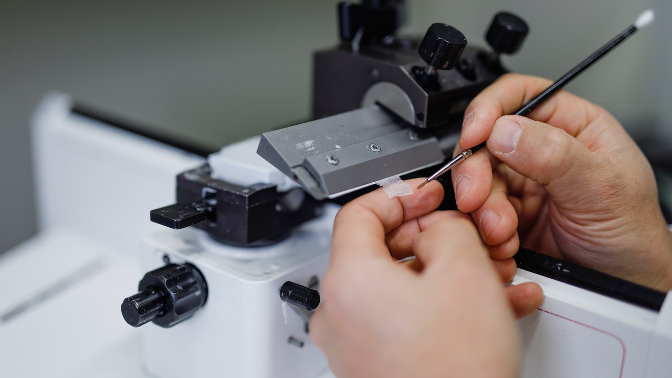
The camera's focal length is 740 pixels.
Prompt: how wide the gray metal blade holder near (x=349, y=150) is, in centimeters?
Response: 3.4 cm

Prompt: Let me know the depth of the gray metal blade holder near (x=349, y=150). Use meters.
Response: 0.314 m

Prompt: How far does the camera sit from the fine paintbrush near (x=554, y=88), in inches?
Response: 13.5 in

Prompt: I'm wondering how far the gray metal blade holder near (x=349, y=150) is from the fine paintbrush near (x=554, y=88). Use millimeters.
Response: 105 mm

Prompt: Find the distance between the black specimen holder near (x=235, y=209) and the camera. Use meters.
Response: 0.339 m

